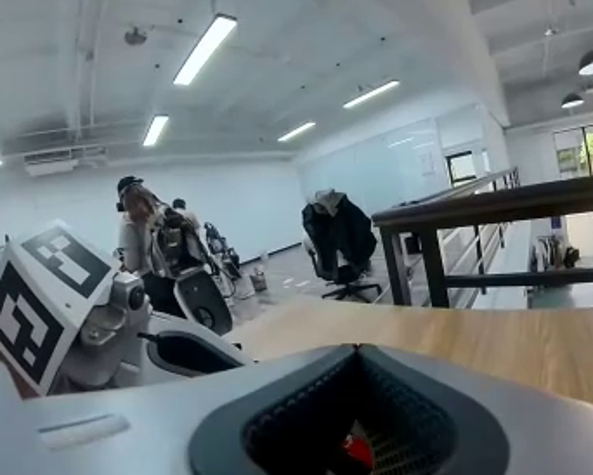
Q: Quick one: point column 214, row 108 or point column 481, row 364, which is farther out from the camera?
A) point column 481, row 364
B) point column 214, row 108
A: B
Q: What's the distance to point column 377, row 184 from the camera position?
A) 5.37 m
B) 10.93 m
A: A
Q: What's the distance from my viewpoint to point column 202, row 16?
A) 1.74 m
B) 2.61 m
C) 3.91 m
A: B
